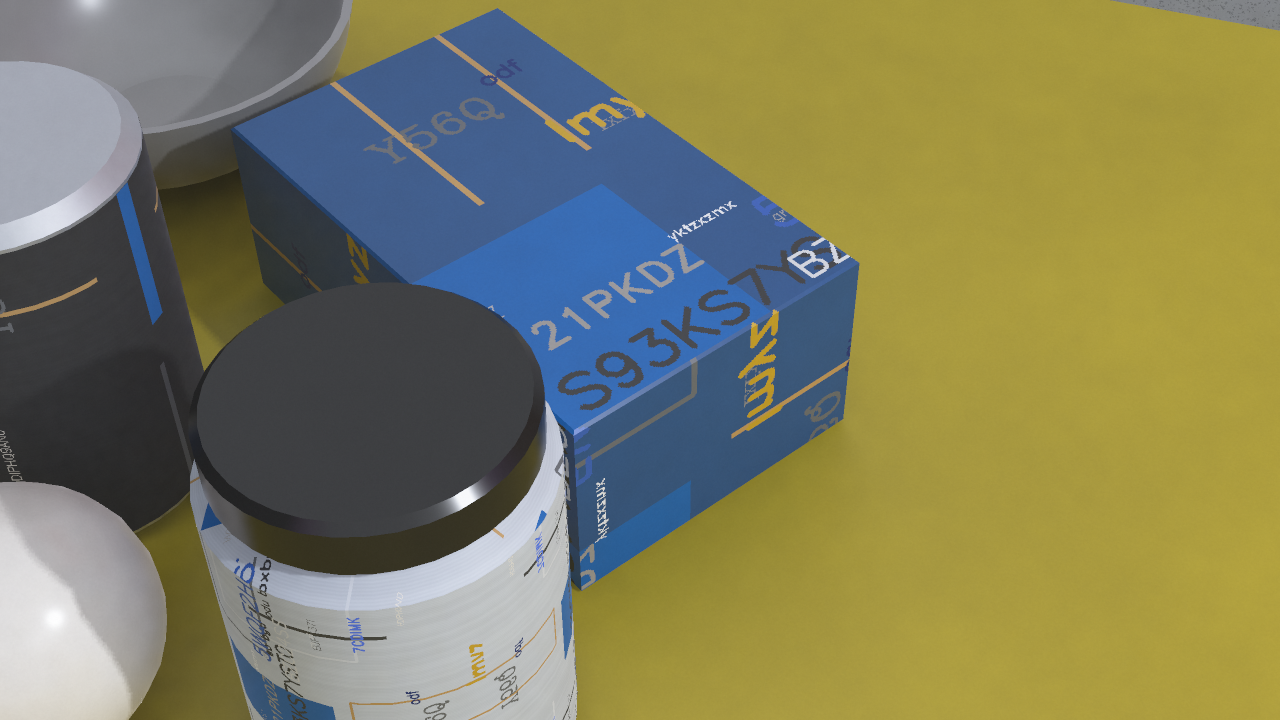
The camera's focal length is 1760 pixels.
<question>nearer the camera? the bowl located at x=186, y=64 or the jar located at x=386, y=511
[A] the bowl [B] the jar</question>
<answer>[B] the jar</answer>
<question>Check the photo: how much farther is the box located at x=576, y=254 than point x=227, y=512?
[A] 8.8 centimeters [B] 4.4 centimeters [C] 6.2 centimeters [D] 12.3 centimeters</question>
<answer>[D] 12.3 centimeters</answer>
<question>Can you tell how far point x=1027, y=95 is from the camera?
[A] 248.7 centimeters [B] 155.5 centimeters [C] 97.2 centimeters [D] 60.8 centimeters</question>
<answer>[D] 60.8 centimeters</answer>
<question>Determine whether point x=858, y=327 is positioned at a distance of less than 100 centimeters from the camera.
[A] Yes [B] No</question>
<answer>[A] Yes</answer>
